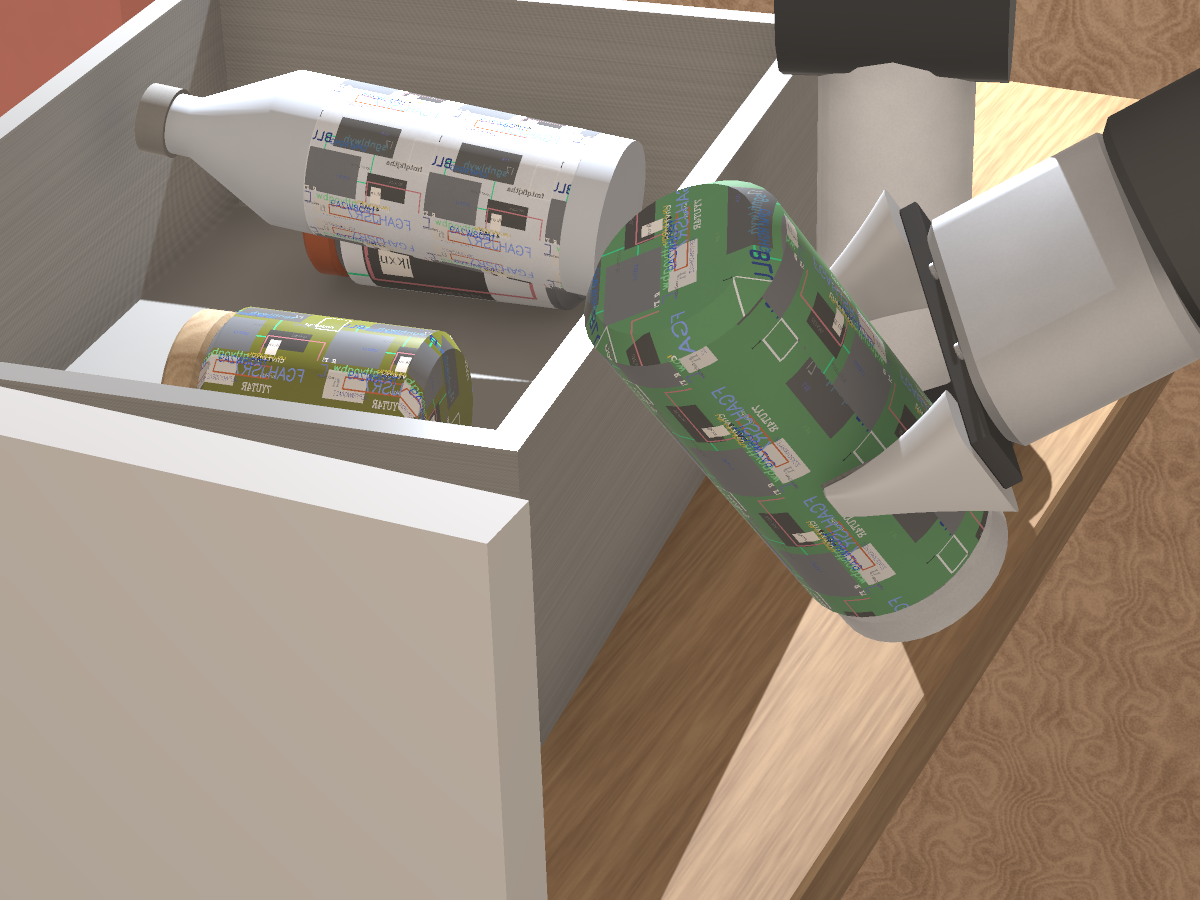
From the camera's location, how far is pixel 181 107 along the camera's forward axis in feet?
3.958

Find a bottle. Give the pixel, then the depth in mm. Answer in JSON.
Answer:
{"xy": [409, 172], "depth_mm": 1159}

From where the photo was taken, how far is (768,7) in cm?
170.2

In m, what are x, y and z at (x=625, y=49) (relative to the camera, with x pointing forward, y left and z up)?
(1.258, -0.011, 0.177)

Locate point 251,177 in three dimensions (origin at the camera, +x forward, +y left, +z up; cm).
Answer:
(118.1, 14.5, 11.3)

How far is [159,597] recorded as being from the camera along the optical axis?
2.159 ft

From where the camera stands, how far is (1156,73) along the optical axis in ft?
5.296

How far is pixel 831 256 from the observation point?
1.096 meters

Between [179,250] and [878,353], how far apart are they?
0.591 m

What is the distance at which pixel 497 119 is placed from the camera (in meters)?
1.168

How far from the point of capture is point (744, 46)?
4.065 feet

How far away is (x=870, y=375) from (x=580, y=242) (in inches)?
14.94

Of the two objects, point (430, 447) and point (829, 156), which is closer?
point (430, 447)

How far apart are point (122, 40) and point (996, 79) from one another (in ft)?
1.316

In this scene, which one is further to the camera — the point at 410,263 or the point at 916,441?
the point at 410,263

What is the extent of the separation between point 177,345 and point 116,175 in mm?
177

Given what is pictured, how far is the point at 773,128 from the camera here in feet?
3.799

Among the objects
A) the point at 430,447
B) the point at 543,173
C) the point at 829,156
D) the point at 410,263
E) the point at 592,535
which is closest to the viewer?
the point at 430,447
